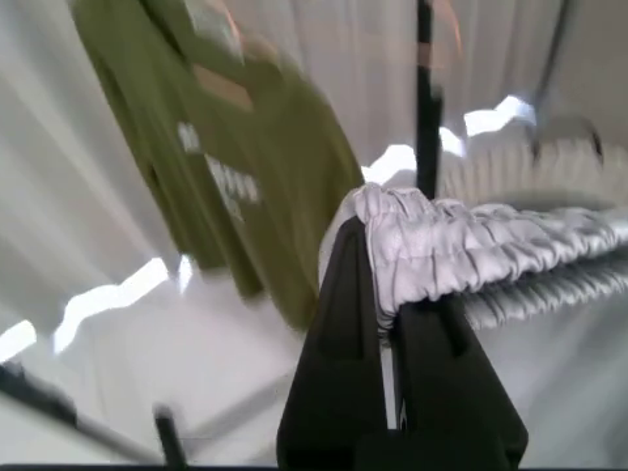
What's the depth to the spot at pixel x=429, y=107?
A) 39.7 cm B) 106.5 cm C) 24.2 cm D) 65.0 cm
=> D
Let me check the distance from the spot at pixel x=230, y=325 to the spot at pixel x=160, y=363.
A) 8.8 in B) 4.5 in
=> A
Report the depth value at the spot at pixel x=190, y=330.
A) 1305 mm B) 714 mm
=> A
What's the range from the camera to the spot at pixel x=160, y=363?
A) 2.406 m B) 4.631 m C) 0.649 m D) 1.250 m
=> D
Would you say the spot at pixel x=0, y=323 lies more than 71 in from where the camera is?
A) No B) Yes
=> A
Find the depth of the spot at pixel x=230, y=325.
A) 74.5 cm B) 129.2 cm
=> B
